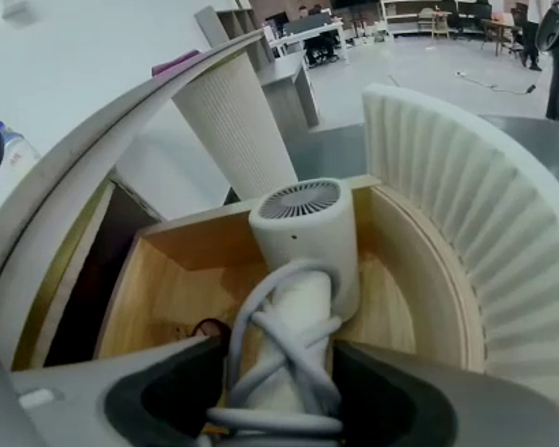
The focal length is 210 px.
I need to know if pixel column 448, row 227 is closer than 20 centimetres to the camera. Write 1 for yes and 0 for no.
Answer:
1
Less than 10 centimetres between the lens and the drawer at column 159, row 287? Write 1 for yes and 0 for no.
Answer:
0
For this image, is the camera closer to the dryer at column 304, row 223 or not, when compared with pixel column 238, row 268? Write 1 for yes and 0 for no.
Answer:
1
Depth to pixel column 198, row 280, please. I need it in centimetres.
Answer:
roughly 26.7 centimetres
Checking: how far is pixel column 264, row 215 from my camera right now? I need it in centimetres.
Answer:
roughly 11.5 centimetres
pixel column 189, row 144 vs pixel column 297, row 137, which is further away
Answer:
pixel column 297, row 137
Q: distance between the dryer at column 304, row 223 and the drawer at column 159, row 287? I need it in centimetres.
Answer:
roughly 23.9 centimetres
